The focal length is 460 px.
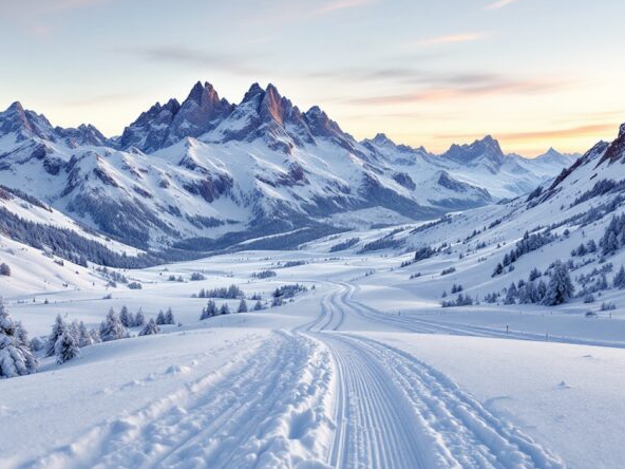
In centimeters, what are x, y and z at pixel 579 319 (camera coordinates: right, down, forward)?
(2062, 659, 3503)

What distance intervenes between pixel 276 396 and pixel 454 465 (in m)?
6.15

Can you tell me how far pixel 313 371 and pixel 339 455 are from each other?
801cm

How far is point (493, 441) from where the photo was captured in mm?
9494

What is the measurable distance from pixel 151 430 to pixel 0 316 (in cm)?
3667

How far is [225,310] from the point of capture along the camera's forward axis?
262 ft

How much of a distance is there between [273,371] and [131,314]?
70.0 metres

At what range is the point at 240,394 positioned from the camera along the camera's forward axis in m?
13.7

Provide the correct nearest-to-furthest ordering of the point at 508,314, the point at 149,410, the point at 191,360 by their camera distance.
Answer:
the point at 149,410 < the point at 191,360 < the point at 508,314

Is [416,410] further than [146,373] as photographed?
No

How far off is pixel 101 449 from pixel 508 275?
68.5 metres

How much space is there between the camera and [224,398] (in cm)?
1321

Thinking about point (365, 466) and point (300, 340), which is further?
point (300, 340)

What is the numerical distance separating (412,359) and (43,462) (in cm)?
1437

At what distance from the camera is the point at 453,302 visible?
199 ft

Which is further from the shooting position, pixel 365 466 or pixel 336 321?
pixel 336 321

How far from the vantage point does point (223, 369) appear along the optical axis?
56.7 feet

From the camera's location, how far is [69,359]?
40.7m

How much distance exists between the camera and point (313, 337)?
32.1m

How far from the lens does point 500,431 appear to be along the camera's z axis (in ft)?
32.8

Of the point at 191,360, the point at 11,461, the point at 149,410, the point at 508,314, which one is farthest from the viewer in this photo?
the point at 508,314

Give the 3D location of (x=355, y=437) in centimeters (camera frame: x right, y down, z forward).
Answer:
(95, 447, 1025)

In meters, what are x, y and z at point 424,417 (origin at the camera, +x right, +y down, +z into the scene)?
(2.77, 4.50, 11.37)
